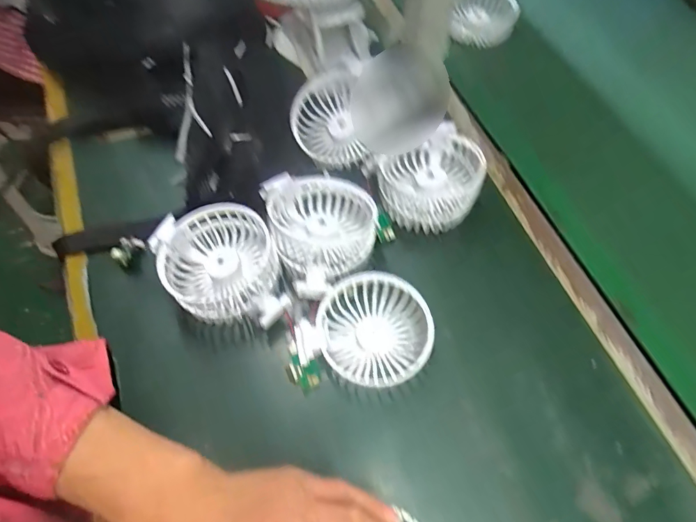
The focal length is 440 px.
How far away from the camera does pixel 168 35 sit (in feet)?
1.56

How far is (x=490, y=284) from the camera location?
38.8 cm

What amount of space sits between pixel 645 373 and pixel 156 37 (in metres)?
0.57

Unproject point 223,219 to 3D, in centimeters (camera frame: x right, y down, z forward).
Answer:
(-10.7, -3.5, 38.0)

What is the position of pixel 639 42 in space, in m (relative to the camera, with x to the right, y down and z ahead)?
(0.561, -0.418, 0.863)

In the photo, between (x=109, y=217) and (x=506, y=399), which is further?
(x=109, y=217)

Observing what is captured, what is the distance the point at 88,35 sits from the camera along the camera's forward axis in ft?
1.67

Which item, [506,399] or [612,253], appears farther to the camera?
[612,253]

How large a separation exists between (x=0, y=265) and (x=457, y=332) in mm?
1347

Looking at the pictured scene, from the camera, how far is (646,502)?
1.010ft

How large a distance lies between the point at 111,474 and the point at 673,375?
86.1cm

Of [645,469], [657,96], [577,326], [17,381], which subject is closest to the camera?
[17,381]

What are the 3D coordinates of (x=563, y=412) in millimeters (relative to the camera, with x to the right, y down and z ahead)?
(164, 116, 333)

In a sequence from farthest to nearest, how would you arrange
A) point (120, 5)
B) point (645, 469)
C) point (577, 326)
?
point (120, 5), point (577, 326), point (645, 469)

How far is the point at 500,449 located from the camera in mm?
325

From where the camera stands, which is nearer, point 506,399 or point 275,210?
point 506,399

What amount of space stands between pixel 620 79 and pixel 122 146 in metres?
0.95

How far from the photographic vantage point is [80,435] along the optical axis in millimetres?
274

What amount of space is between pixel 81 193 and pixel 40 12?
8.96 inches

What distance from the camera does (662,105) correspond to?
907mm

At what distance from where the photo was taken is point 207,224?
380mm

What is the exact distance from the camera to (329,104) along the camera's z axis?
0.43 metres

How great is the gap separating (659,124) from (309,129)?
844 millimetres
